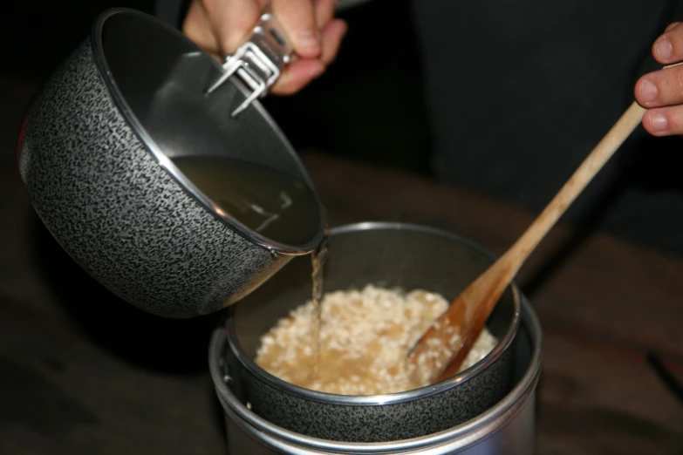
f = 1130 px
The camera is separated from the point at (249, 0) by 74.9 cm.
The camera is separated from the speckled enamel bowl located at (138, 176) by 58.2 cm.
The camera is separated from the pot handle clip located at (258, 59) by 72.1 cm.
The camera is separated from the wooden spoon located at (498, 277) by 71.2 cm.
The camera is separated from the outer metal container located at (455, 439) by 62.5 cm.
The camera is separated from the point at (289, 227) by 69.8 cm.
